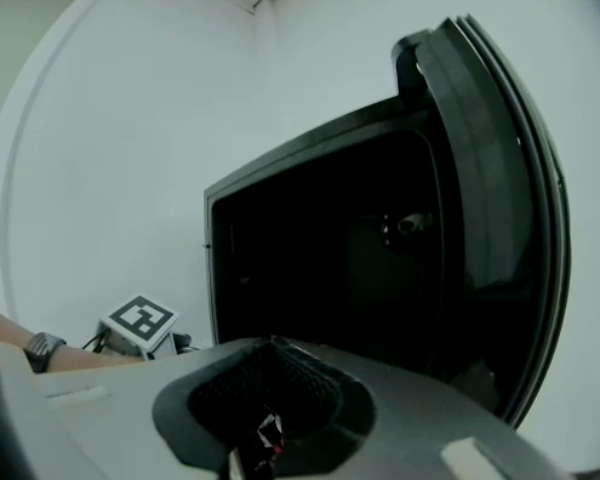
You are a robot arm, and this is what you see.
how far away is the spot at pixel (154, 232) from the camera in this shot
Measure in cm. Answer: The depth is 45.9 cm.
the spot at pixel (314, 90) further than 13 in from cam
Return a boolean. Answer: True
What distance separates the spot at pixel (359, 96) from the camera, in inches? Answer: Its depth is about 22.8 in.
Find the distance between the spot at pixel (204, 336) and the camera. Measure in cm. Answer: 55.0 cm.
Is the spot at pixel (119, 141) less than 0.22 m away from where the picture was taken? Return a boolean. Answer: False
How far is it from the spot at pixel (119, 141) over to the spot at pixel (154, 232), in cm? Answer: Close to 32.4 cm.
